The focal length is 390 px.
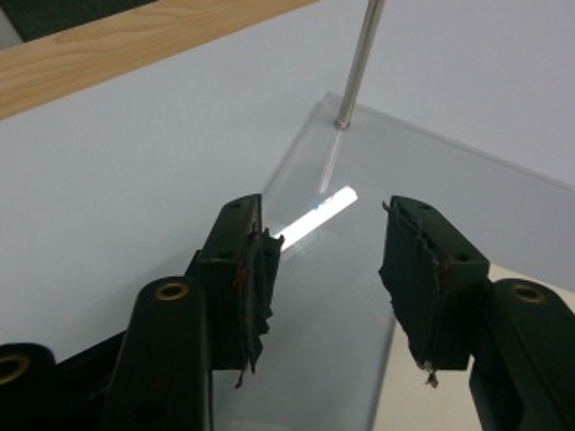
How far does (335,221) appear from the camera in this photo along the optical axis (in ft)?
0.566

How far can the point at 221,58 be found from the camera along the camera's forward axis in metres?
0.225

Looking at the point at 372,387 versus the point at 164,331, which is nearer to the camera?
the point at 164,331

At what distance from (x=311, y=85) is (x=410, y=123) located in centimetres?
5.9

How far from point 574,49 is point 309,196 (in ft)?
0.760

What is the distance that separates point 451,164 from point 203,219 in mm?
126

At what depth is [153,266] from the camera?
15.4cm

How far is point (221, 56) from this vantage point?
0.227 meters

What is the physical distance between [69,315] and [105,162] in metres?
0.072

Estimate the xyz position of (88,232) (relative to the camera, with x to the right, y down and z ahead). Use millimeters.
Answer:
(-81, 7, 159)

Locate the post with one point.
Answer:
[358,61]

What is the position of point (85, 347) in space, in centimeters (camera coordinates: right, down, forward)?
(-7.1, 4.6, 13.6)

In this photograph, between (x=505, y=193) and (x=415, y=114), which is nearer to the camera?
(x=505, y=193)

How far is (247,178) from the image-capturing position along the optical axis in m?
0.181

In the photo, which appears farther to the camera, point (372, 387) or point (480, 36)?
point (480, 36)

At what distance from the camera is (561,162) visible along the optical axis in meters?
0.205

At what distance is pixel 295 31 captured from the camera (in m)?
0.246

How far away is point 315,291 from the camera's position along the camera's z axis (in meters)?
0.154
